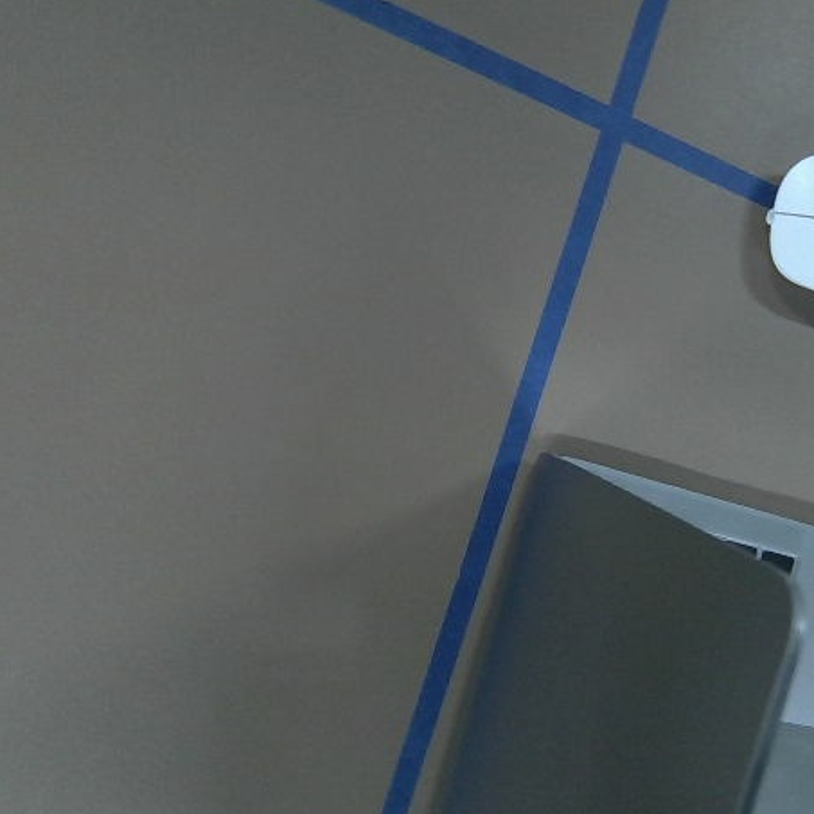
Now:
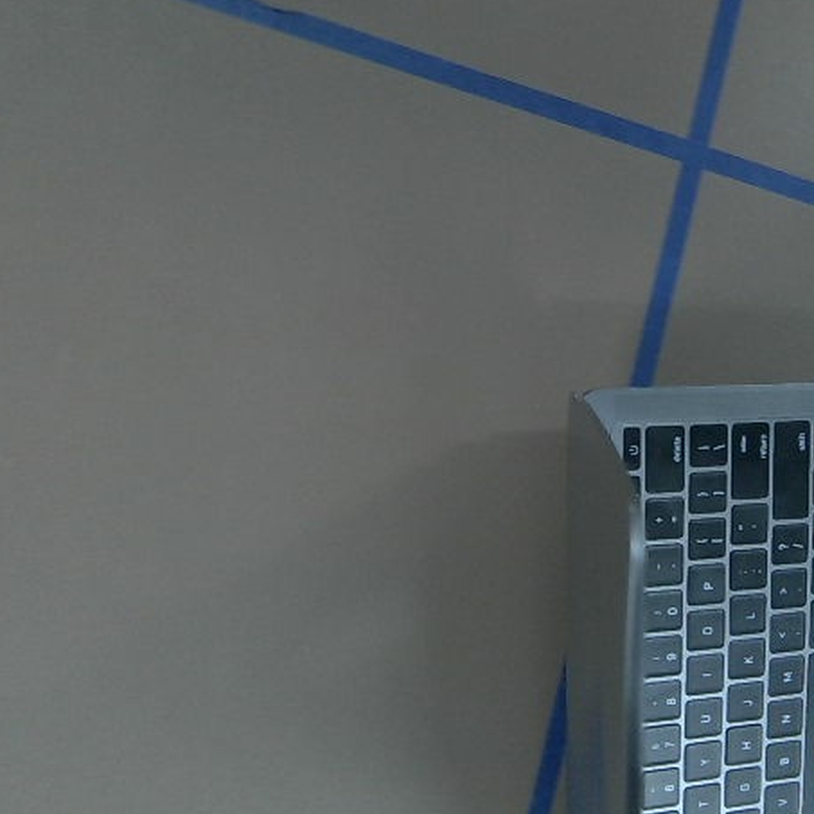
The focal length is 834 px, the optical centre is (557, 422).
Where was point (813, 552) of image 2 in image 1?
moved
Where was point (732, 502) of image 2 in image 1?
moved
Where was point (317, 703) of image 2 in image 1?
[130, 723]
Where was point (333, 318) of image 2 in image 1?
[175, 272]
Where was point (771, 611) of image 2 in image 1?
moved
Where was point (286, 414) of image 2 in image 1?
[110, 381]
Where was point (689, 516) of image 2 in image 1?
moved
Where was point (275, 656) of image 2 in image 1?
[81, 667]
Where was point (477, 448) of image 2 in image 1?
[342, 436]
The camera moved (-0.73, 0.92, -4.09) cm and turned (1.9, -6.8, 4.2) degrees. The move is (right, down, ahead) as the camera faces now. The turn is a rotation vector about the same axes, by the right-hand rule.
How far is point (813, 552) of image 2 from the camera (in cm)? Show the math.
In image 1: it moved, so can't triangulate
Estimated depth ~ 31.1 cm
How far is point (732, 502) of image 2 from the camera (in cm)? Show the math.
In image 1: it moved, so can't triangulate
Estimated depth ~ 30.2 cm
